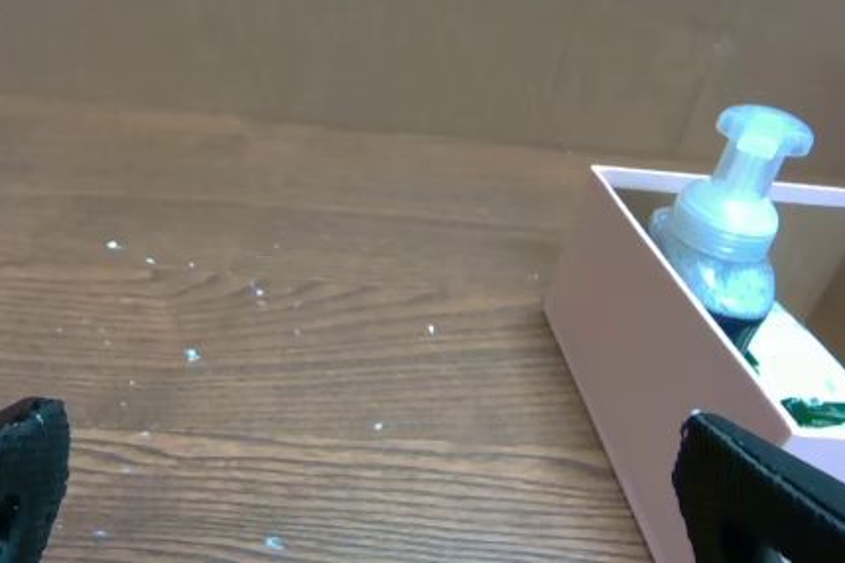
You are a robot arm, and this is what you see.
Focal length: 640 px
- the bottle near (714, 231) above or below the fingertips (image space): above
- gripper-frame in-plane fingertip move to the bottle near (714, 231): right 5.9 inches and down 2.3 inches
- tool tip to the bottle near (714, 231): 9.3 inches
